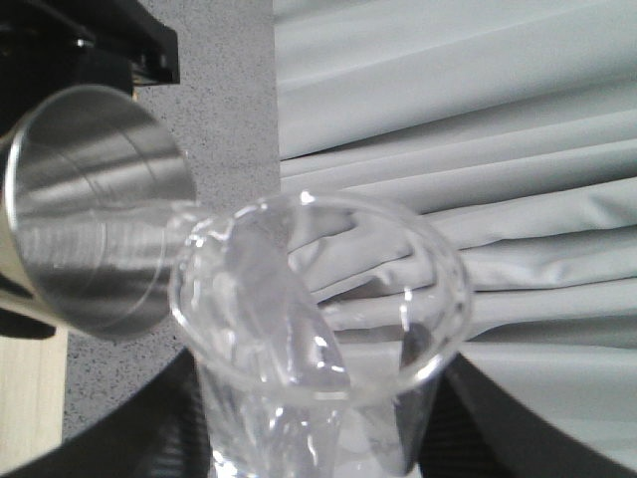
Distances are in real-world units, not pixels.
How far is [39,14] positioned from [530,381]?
1.645ft

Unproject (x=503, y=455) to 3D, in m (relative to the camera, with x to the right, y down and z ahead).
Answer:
(0.024, 0.030, 0.065)

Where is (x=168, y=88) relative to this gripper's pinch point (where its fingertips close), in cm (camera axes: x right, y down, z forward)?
(-13.2, -15.2, 30.2)

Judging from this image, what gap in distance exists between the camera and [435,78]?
22.21 inches

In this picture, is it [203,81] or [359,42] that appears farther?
[359,42]

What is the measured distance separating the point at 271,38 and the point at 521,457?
652 mm

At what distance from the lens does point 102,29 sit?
0.391ft

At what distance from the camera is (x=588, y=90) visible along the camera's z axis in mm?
529

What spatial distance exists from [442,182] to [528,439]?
47.8 centimetres

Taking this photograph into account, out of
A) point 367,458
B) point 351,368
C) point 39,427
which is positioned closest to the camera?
point 367,458

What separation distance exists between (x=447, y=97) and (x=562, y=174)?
0.501 ft

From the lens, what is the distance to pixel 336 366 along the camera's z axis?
0.318 ft

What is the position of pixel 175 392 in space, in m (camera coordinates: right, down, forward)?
(-0.025, 0.028, 0.083)

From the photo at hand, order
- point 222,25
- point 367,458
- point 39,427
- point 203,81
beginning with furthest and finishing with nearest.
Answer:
1. point 222,25
2. point 203,81
3. point 39,427
4. point 367,458

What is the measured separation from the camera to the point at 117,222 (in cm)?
10.8

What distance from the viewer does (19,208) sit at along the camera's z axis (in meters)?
0.090

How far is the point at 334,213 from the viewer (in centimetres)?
9.2

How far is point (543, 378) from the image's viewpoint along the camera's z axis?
18.82 inches

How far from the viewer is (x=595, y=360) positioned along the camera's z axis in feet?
1.521

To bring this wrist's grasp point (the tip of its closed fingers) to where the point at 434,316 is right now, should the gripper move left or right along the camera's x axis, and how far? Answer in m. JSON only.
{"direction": "right", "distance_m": 0.023}

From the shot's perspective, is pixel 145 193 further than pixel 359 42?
No

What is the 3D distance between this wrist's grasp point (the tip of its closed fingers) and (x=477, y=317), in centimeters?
41.4

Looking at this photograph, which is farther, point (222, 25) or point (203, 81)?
point (222, 25)

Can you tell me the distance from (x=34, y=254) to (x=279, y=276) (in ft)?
0.158

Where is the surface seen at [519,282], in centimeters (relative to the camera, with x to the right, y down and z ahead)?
(19.5, 5.3, 48.6)

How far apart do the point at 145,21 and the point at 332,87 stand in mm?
492

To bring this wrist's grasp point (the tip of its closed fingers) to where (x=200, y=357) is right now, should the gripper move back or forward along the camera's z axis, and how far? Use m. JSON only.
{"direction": "back", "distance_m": 0.023}
